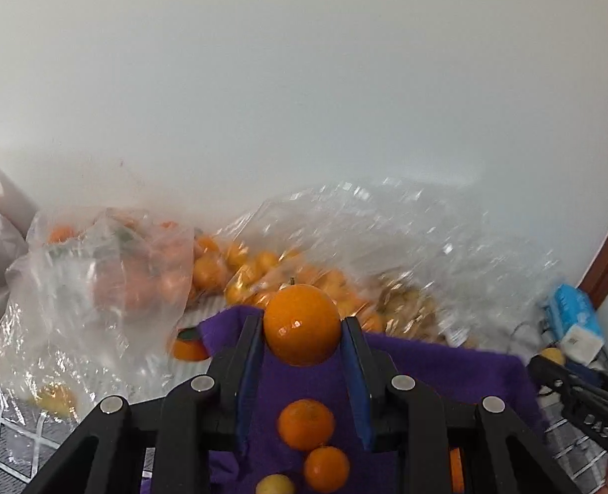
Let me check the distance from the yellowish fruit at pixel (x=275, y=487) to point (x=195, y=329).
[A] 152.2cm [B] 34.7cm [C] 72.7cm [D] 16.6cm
D
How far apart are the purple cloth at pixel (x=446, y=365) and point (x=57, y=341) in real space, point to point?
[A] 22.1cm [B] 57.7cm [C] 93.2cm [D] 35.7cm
D
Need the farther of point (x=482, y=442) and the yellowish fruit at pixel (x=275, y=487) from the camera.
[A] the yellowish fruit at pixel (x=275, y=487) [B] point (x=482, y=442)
A
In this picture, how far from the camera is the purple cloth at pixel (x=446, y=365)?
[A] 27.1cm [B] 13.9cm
A
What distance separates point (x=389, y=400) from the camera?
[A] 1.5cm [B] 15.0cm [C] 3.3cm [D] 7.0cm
D
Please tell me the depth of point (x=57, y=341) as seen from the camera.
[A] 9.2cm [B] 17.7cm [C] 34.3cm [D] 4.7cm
B
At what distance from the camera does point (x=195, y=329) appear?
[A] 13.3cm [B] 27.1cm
B
